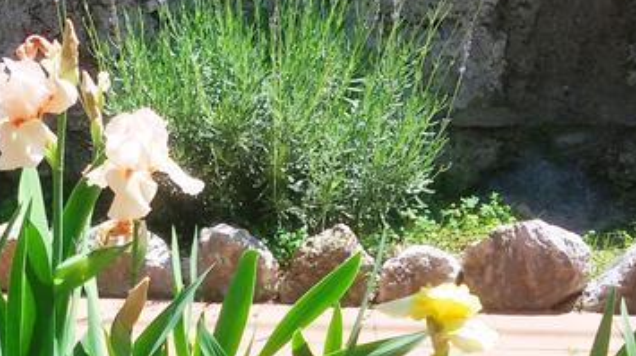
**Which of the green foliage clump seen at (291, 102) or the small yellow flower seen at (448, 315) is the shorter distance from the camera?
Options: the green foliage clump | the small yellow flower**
the small yellow flower

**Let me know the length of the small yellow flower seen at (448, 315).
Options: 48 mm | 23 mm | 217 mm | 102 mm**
102 mm

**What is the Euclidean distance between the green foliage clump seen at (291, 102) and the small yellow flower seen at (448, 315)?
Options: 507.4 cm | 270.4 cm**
270.4 cm

